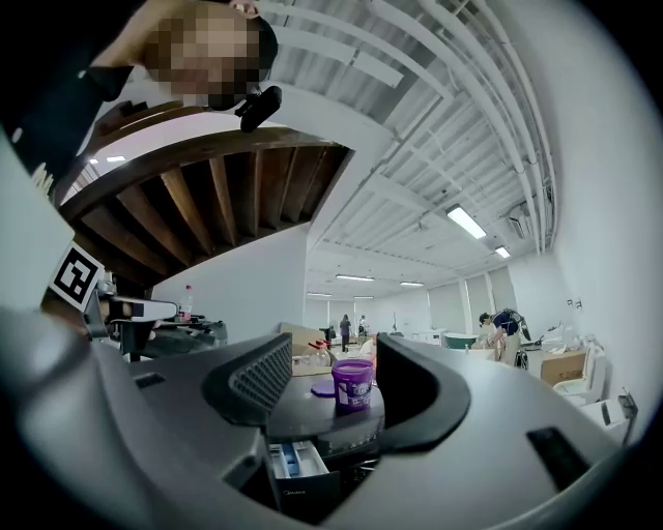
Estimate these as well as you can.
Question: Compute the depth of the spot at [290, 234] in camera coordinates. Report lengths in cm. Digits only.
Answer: 205.4

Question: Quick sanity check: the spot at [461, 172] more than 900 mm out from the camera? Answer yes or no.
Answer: yes

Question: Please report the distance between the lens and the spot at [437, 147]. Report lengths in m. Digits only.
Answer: 1.122

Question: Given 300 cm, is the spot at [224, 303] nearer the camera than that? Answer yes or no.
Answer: yes

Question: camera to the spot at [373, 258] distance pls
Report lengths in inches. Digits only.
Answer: 133.6

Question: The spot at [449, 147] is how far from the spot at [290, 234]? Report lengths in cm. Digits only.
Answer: 205.7

